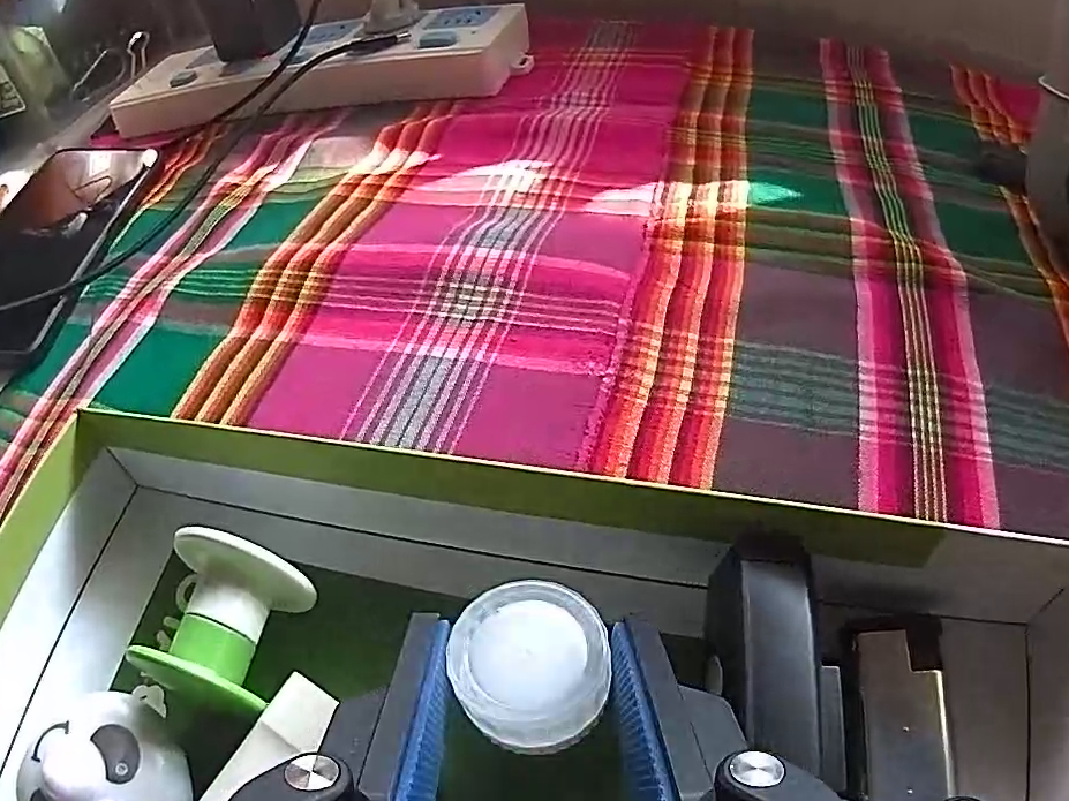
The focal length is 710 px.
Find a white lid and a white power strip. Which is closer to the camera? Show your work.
White lid: pixel (528, 666), depth ≈ 11.8 cm
White power strip: pixel (328, 76), depth ≈ 30.8 cm
Compare the depths: 11.8 < 30.8
Closer to the camera: white lid
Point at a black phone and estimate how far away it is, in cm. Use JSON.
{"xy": [9, 286], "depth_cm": 24.0}
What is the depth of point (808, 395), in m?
0.177
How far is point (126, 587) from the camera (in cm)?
16.4
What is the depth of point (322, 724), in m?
0.118
